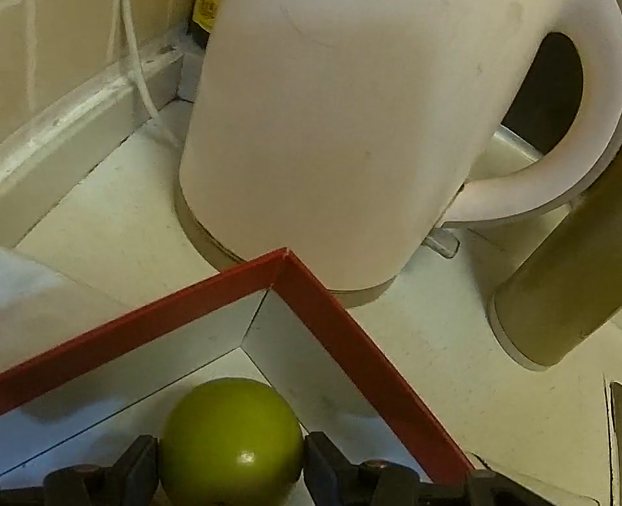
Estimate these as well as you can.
Seen from the camera, the surface at 28,226 lies at a depth of 238 mm.
Taking the surface at 299,360 as the reference, the surface at 166,21 is farther away by 134 mm.
From the camera's viewpoint, the closer of the surface at 539,307 and the surface at 603,101 is the surface at 603,101.
